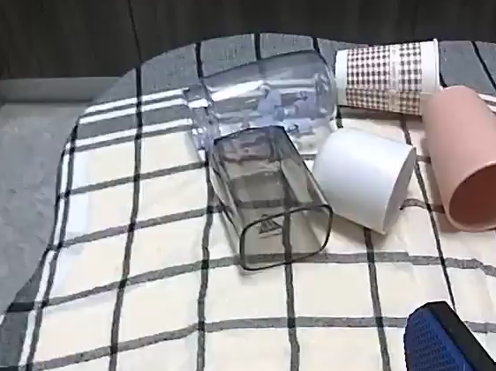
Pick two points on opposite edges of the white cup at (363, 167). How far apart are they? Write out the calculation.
Actual span ≈ 6.5 cm
Opposite edges: (344, 217), (377, 134)
Span in the image = √((377 − 344)² + (217 − 134)²) = 89 px
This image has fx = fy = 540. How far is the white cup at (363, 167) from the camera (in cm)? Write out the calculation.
Depth = focal length × actual span / span in the image = 540 × 6.5 / 89 = 39.4 cm
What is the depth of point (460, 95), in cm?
40.8
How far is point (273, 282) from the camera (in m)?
0.377
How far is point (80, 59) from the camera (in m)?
1.254
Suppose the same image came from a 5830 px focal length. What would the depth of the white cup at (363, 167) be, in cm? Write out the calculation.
Depth = focal length × actual span / span in the image = 5830 × 6.5 / 89 = 425.8 cm
